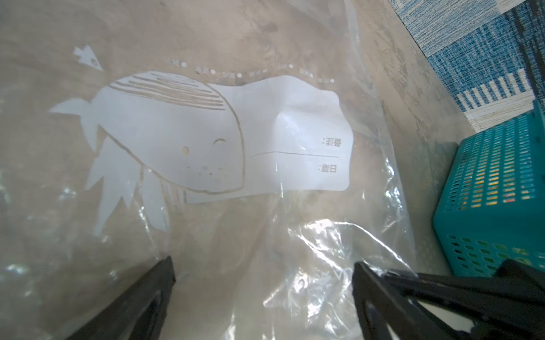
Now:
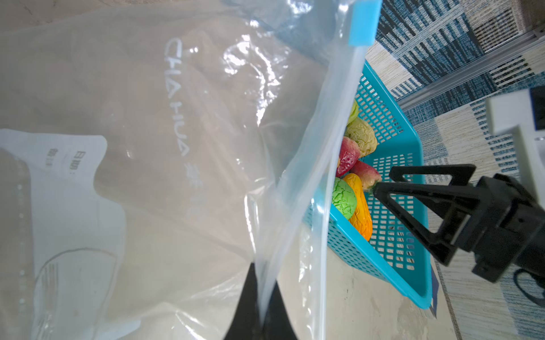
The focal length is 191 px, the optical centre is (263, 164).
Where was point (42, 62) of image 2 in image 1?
[302, 19]
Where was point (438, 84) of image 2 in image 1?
out of view
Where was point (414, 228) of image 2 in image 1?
moved
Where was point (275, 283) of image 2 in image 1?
moved
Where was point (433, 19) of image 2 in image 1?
out of view
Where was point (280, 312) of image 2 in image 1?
on the gripper
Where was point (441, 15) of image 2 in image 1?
out of view
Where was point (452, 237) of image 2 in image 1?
moved
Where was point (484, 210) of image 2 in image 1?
moved
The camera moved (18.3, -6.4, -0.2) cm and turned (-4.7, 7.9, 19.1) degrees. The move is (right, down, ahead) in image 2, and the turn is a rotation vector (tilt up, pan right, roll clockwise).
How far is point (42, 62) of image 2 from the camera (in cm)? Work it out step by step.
Match in image 1: (302, 19)
Lens distortion: small, but non-square pixels can throw off triangulation
Estimated depth: about 18.8 cm
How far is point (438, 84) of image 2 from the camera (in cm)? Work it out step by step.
Match in image 1: out of view, so can't triangulate
Estimated depth: about 63.0 cm
